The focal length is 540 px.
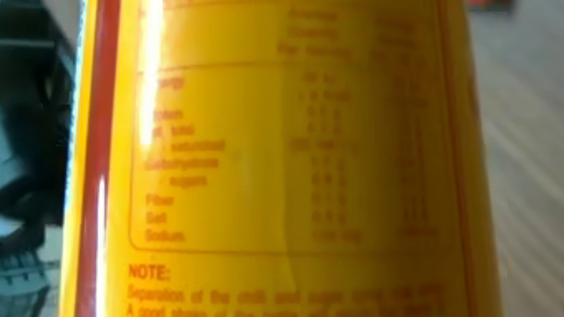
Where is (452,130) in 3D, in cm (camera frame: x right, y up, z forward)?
(2.0, 0.3, 6.4)

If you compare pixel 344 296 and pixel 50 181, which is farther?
pixel 50 181

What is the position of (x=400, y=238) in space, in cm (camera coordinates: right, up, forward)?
(1.3, -0.8, 5.6)

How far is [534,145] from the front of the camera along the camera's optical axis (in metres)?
0.260

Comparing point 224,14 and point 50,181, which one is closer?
point 224,14

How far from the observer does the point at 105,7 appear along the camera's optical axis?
6.6cm

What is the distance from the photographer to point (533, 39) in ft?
0.850

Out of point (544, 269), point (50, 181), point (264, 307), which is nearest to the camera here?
point (264, 307)

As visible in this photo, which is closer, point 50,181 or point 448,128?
point 448,128

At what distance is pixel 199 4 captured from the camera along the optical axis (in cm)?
6.0

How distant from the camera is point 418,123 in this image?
6.1cm

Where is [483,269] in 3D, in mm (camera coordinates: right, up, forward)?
(24, -13, 62)

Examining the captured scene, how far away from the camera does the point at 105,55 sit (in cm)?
6.4

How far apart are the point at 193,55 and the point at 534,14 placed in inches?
9.61

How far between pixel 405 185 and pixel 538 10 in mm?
237

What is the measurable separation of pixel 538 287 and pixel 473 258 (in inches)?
9.16

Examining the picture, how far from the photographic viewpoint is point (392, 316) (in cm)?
5.4

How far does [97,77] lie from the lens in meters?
0.065

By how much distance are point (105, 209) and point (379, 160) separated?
0.100 ft

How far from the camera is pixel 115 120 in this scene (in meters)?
0.061

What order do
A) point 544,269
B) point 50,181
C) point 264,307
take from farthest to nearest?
point 50,181
point 544,269
point 264,307

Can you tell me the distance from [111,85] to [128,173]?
1.1cm
